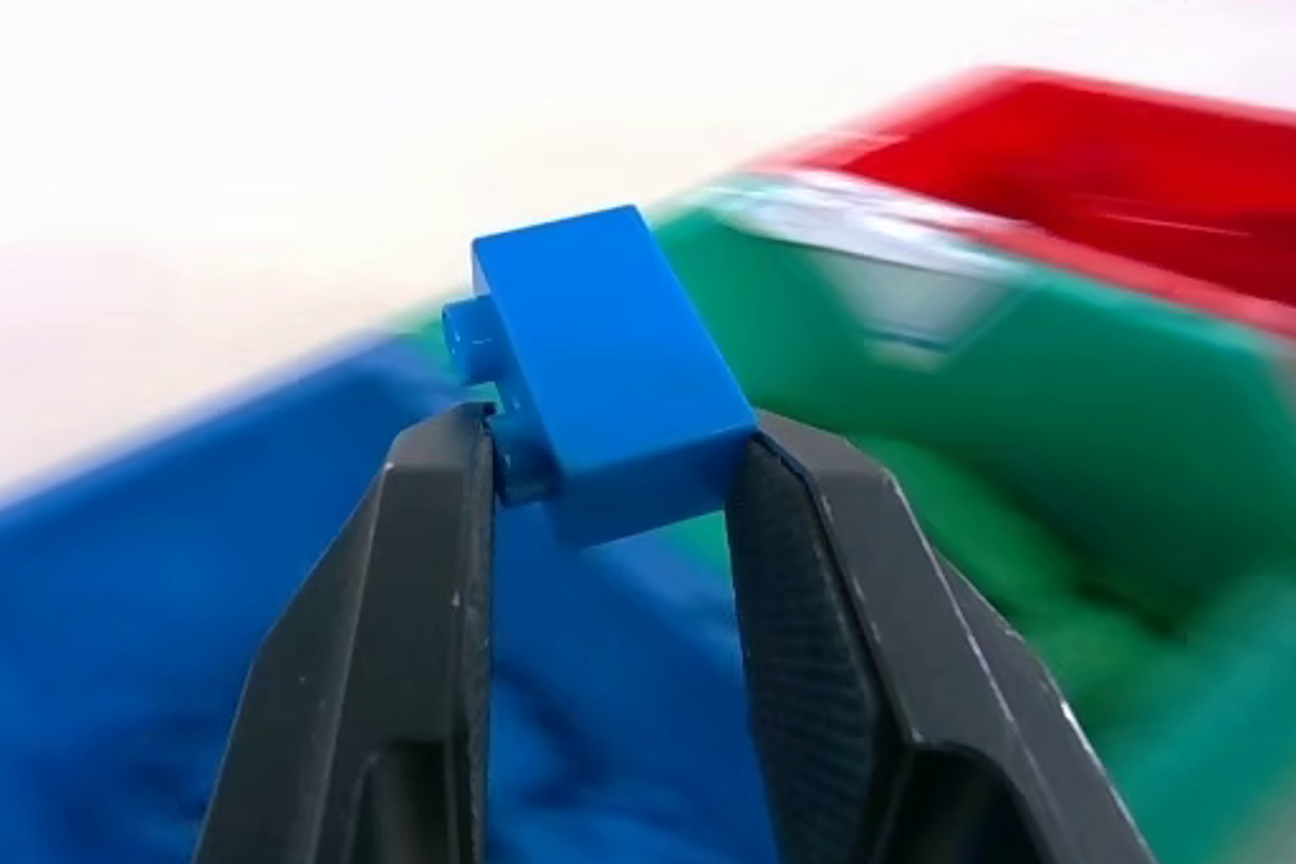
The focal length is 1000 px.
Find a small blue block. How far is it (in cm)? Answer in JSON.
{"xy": [622, 425], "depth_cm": 9.0}
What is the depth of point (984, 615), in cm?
6.5
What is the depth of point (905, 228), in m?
0.27
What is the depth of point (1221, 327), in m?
0.20
